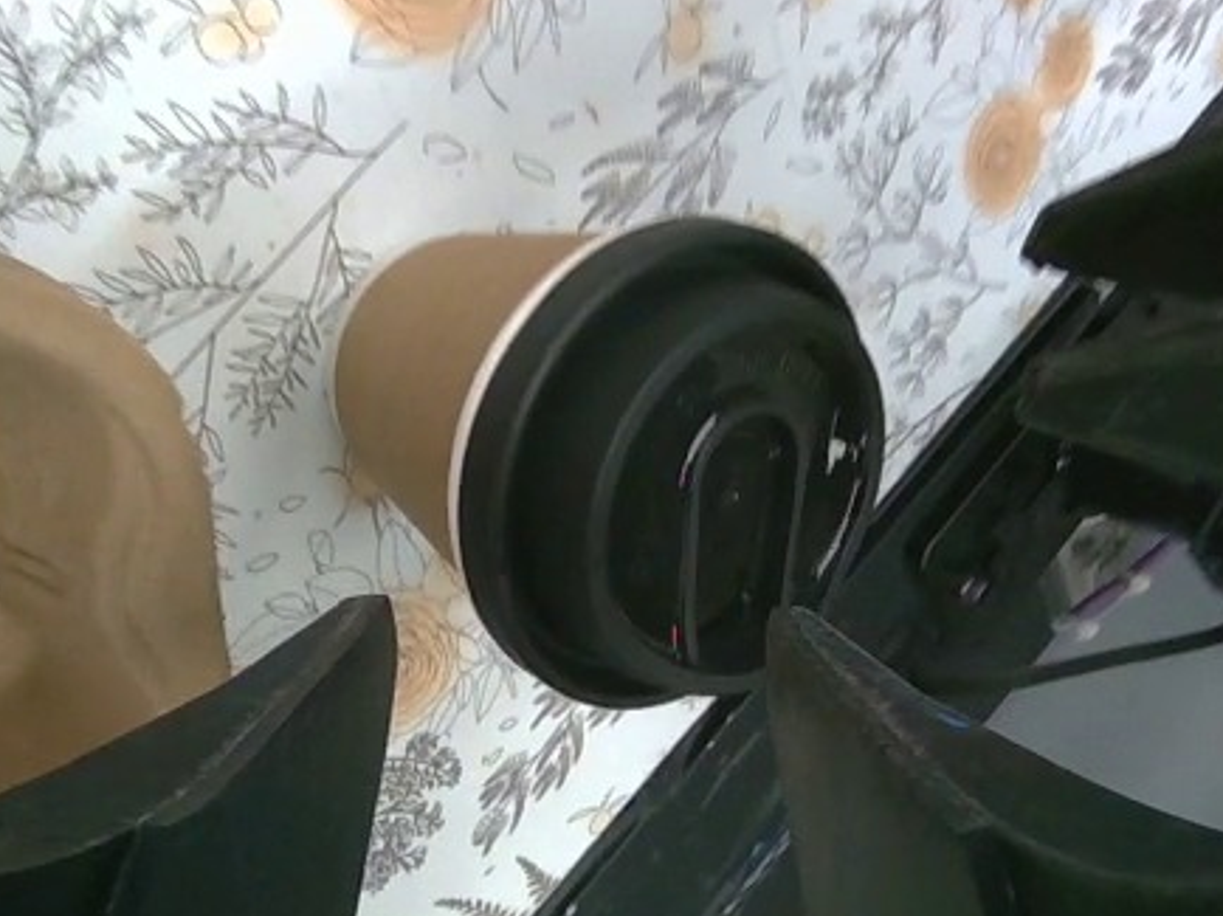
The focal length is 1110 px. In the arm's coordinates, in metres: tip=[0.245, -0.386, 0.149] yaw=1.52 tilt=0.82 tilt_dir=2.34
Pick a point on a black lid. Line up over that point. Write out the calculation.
Black lid: pixel (674, 458)
Going straight down, the gripper lands at: (460, 560)
Error right in the image ≈ 0.030 m
Error up in the image ≈ 0.015 m
Image right, in the arm's axes = (cos(yaw), sin(yaw)) = (cos(1.52), sin(1.52)) = (0.051, 0.999)
Image up, in the arm's axes = (-sin(yaw), cos(yaw)) = (-0.999, 0.051)
Move = error right × image right + error up × image up = 0.030 × (0.051, 0.999) + 0.015 × (-0.999, 0.051) = (-0.013, 0.031) m
New position = tip + move = (0.245, -0.386) + (-0.013, 0.031) = (0.232, -0.355) m
Distance to move = √((-0.013)² + 0.031²) = 0.034 m
Lined up already (within 0.02 m)? 0.034 ≥ 0.02, so no
